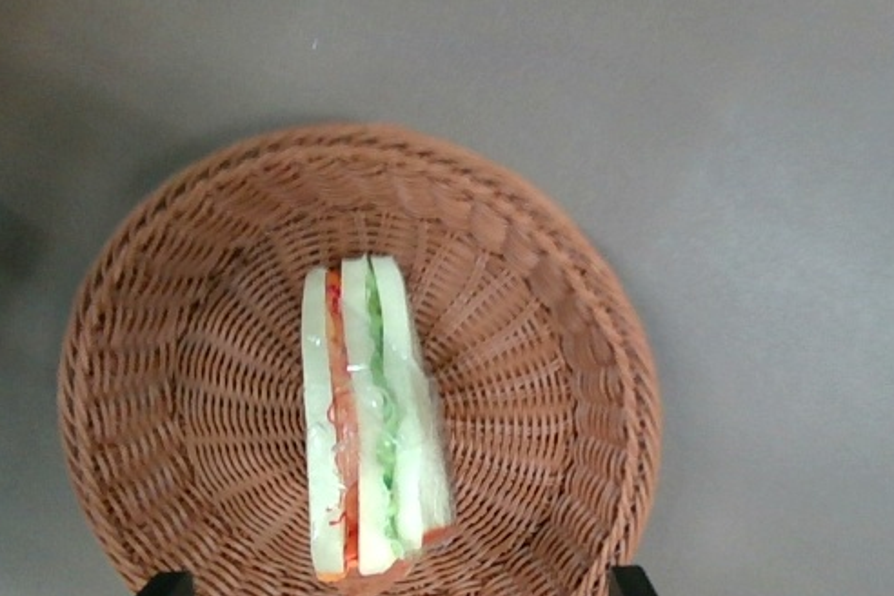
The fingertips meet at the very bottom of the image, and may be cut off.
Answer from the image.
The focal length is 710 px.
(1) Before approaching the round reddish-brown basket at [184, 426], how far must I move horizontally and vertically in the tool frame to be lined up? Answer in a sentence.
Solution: The in-plane displacement from the gripper axis to the round reddish-brown basket at [184, 426] amounts to 6.3 inches to the left and 1.2 inches down.
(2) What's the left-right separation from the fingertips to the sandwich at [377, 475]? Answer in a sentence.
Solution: Compared with the fingertips, the sandwich at [377, 475] sits off to the side by 1.4 inches to the left.
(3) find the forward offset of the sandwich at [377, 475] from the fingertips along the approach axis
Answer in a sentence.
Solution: Moving straight along its axis, the tool tip reaches the level of the sandwich at [377, 475] after 4.5 inches.
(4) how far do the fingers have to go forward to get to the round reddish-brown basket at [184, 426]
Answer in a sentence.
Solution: Depth-wise, along the approach, the round reddish-brown basket at [184, 426] lies in front of the fingers by 8.8 inches.
